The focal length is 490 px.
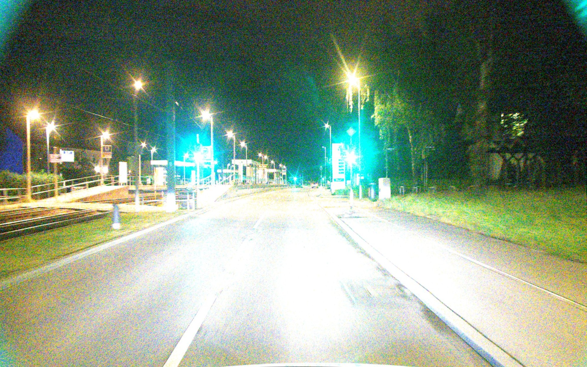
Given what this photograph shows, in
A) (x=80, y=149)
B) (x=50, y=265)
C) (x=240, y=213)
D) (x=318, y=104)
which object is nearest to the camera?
(x=50, y=265)

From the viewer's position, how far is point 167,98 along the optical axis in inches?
771

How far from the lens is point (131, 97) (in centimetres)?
1973

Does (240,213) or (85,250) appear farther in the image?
(240,213)

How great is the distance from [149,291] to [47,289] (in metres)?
1.34

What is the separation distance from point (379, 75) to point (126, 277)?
31.0m

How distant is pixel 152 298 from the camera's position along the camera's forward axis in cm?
618

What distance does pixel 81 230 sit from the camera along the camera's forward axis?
1302 cm

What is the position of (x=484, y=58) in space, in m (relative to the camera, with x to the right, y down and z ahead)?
(6.29, -3.94, 16.70)

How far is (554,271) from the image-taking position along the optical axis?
743cm

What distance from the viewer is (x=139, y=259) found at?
8828 mm

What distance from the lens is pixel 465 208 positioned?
47.7ft

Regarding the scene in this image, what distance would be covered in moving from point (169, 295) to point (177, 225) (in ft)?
29.4

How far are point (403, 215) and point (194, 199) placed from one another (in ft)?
31.0

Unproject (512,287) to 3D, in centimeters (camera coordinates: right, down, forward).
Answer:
(282, 134, 650)

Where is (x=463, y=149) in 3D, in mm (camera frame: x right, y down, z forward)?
(17466, -3170, 52186)

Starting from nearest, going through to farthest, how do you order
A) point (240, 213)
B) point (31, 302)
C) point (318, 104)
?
point (31, 302) < point (240, 213) < point (318, 104)

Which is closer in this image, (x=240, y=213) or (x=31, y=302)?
(x=31, y=302)

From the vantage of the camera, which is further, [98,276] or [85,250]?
[85,250]

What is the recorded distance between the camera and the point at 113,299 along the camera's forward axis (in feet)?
19.9

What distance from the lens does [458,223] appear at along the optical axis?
14.3 meters

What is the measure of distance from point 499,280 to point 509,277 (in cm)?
27

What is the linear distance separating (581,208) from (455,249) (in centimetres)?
338
